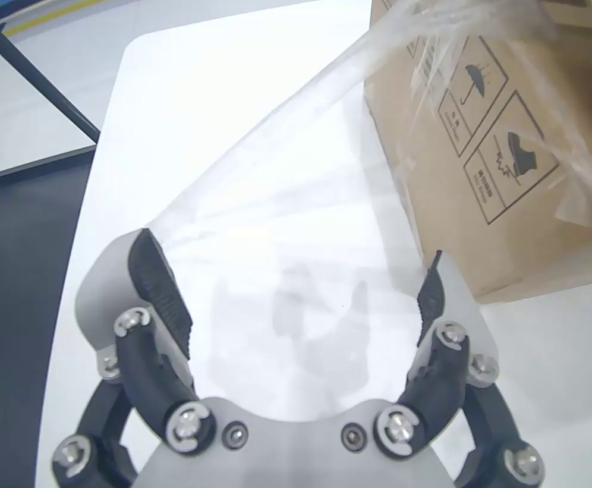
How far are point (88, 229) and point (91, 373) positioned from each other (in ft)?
0.456

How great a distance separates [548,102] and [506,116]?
0.019 metres

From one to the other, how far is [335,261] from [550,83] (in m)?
0.174

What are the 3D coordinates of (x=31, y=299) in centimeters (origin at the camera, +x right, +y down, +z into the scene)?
(-48.1, 10.1, 48.9)

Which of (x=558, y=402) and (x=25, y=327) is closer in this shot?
(x=558, y=402)

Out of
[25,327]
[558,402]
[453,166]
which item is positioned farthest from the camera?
[25,327]

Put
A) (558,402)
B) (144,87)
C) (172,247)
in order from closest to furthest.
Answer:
(558,402)
(172,247)
(144,87)

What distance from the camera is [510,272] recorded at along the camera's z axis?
0.406 feet

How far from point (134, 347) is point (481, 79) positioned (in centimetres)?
15.7

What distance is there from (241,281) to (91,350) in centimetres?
14.4

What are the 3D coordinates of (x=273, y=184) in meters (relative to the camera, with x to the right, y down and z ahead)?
(-0.022, -0.058, 0.274)

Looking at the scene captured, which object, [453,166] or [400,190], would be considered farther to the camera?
[400,190]

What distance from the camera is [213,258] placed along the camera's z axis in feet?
0.836

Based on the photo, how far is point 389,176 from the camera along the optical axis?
10.24 inches

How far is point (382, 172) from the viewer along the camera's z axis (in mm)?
263

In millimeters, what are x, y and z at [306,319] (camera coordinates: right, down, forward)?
(9, 60, 226)

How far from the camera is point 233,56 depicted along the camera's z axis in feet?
1.138

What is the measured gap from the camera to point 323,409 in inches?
8.01

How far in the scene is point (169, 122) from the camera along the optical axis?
1.047 feet

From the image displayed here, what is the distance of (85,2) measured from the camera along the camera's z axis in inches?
62.82

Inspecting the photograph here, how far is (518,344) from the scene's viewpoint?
0.200 m

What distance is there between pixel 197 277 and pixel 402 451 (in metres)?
0.225

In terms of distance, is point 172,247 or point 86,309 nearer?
point 86,309
